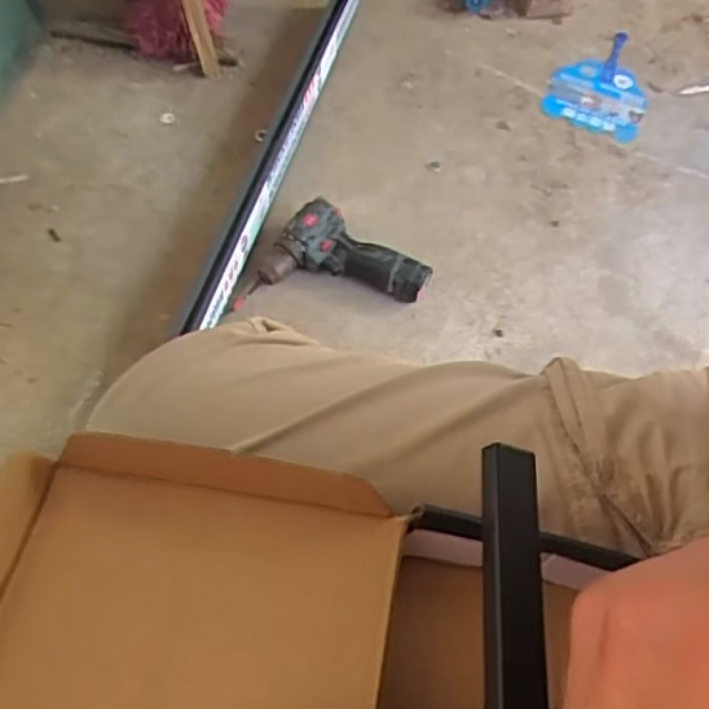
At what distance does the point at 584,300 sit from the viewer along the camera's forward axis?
1029 millimetres

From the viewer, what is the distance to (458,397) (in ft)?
1.134

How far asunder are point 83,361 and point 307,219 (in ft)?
1.151

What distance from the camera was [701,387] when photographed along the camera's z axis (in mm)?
390

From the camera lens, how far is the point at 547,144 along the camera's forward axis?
1.208 m

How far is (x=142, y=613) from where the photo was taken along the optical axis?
266mm

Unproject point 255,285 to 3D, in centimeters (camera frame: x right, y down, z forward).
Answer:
(-13.4, -9.4, 98.4)

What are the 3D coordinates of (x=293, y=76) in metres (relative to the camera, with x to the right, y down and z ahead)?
(-0.108, -0.486, 1.270)

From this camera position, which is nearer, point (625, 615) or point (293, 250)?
point (625, 615)

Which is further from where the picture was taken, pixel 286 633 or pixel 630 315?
pixel 630 315

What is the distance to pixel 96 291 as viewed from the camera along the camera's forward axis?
1002mm

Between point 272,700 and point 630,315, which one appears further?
point 630,315

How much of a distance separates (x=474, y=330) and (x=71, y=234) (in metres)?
0.590

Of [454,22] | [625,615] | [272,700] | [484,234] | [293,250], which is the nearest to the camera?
[625,615]

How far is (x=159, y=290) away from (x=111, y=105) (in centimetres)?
39.7

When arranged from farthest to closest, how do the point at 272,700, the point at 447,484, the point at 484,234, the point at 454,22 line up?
the point at 454,22
the point at 484,234
the point at 447,484
the point at 272,700

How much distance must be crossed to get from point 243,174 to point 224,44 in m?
0.298

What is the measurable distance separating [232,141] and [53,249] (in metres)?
0.330

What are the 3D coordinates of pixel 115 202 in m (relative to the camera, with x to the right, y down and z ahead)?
(-0.359, -0.228, 1.090)

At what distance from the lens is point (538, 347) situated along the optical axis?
0.980m

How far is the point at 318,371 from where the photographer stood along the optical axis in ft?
1.112

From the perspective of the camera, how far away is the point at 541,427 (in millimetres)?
339

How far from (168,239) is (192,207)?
0.240 ft
